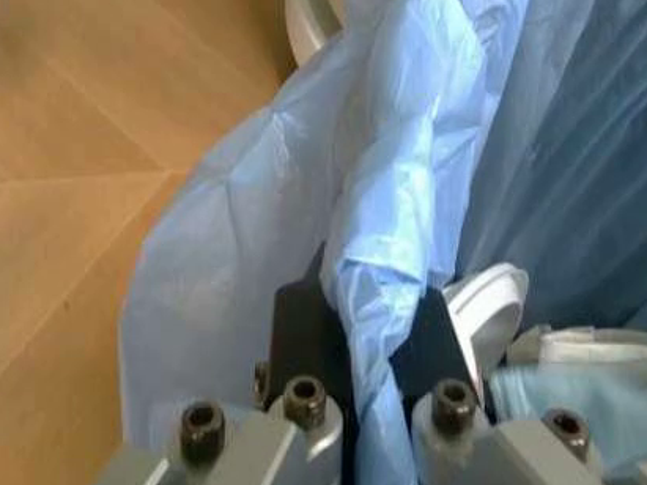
Prompt: Which one is less deep in the scene, point x=189, y=40 or point x=98, y=342? Tell me briefly.
Response: Point x=98, y=342 is the nearer one.

Prompt: Which one is less deep in the scene, point x=63, y=79 or point x=101, y=304? Tell me briefly.
Response: Point x=101, y=304 is the nearer one.

Prompt: Which one is less deep in the scene, point x=131, y=43 or point x=103, y=186? Tell me briefly.
Response: Point x=103, y=186 is the nearer one.

Prompt: distance camera point x=0, y=147
[meters] Tell me briefly.
Response: Approximately 0.532 m.

